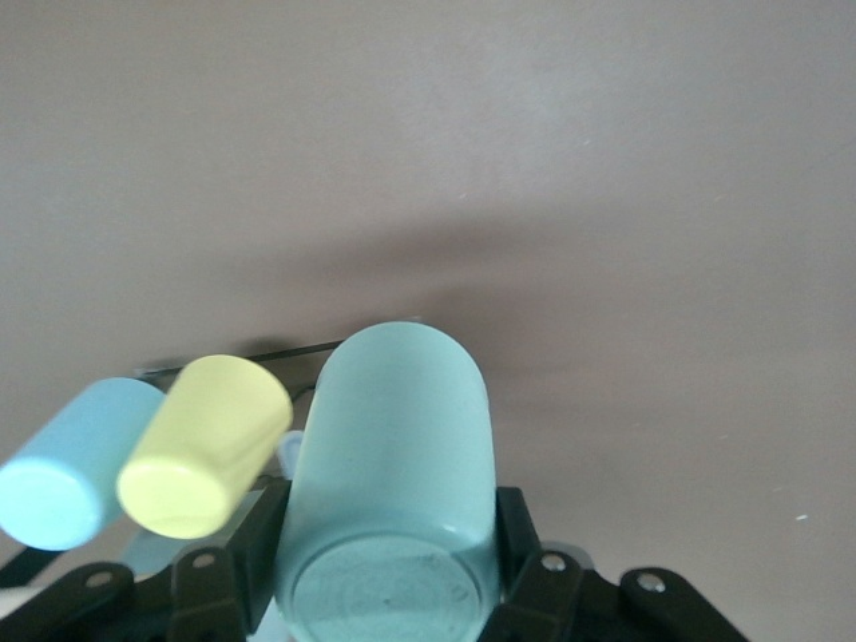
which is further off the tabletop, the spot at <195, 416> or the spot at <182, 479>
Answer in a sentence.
Of the spot at <195, 416> and the spot at <182, 479>, the spot at <182, 479> is higher.
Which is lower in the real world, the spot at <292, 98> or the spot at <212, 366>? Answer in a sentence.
Of the spot at <292, 98> and the spot at <212, 366>, the spot at <292, 98> is lower.
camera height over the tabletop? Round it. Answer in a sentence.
The camera is 37 cm above the tabletop.
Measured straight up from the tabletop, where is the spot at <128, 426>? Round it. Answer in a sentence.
The spot at <128, 426> is 11 cm above the tabletop.
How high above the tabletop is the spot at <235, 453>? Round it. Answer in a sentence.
Relative to the tabletop, the height of the spot at <235, 453> is 13 cm.
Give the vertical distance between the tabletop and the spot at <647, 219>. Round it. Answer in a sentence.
The spot at <647, 219> is 0 cm above the tabletop.
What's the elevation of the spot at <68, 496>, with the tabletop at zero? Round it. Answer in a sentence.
Relative to the tabletop, the height of the spot at <68, 496> is 15 cm.
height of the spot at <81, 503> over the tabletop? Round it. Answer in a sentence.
The spot at <81, 503> is 15 cm above the tabletop.
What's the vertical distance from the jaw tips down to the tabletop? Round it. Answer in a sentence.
To bring its tips level with the tabletop, the hand must descend 23 cm.
